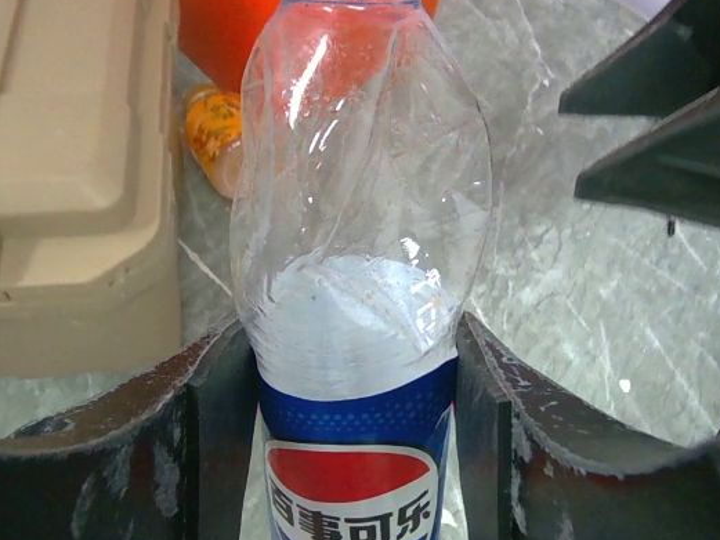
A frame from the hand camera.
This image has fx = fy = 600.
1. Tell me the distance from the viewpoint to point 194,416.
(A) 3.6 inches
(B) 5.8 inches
A
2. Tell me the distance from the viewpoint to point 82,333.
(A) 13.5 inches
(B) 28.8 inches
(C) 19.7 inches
A
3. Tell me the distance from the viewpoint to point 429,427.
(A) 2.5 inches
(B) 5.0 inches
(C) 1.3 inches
B
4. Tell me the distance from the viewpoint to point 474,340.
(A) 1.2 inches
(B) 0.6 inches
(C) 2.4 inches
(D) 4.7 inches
D
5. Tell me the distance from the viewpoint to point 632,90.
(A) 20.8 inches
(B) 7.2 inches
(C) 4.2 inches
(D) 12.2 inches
D
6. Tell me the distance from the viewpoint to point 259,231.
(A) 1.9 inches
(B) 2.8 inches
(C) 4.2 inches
C
